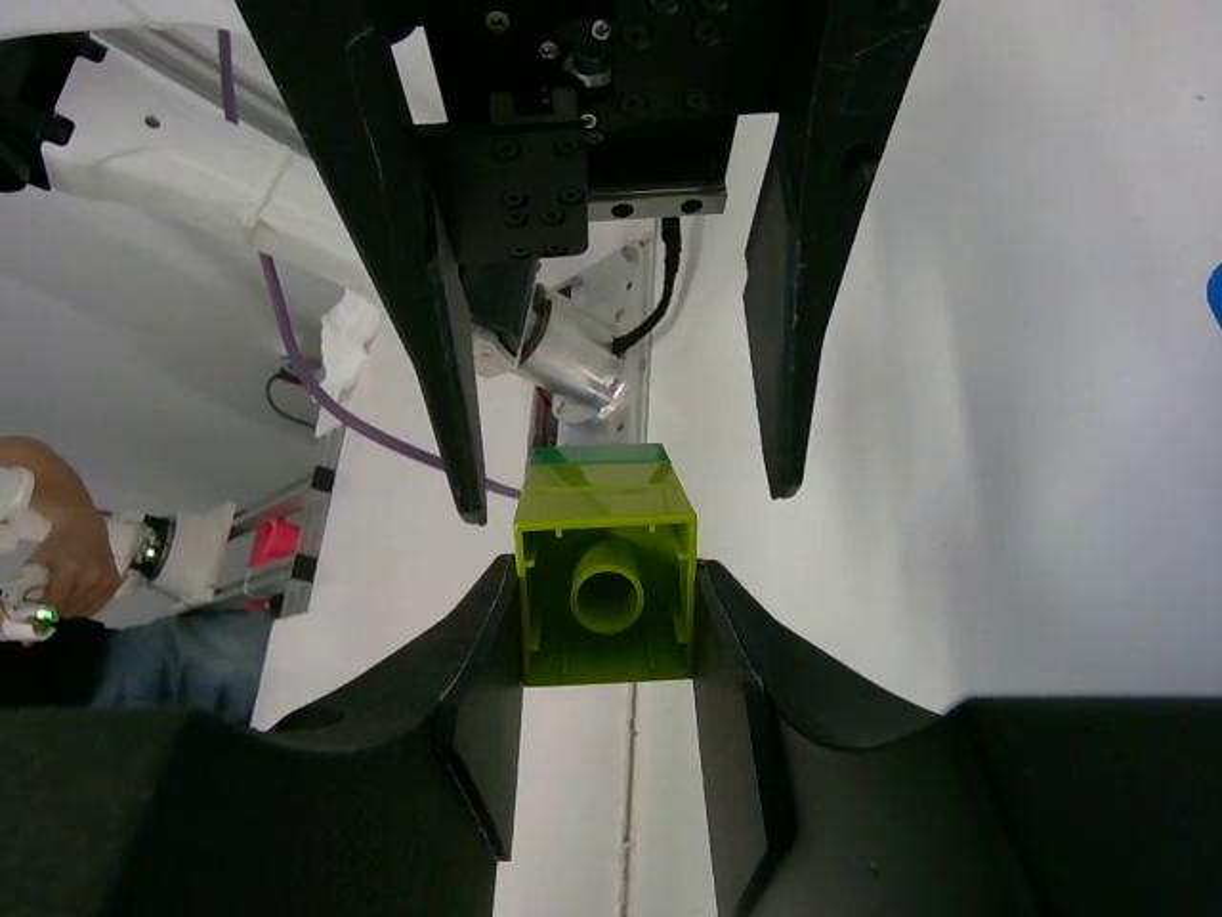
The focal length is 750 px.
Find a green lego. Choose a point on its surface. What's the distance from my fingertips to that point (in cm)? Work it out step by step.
Where the fingertips would meet: pixel (610, 577), depth ~ 14.9 cm
Green lego: pixel (604, 524), depth ~ 12.8 cm
Forward = object depth - fingertip depth = 12.8 - 14.9 = -2.1 cm
Right of the fingertips ~ -0.1 cm
Down from the fingertips ~ -1.2 cm
Total distance = sqrt(forward**2 + right**2 + down**2) = sqrt((-2.1)**2 + (-0.1)**2 + (-1.2)**2) = 2.4 cm
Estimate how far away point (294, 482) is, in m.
0.94
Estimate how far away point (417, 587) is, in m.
0.68
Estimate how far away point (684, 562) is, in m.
0.13
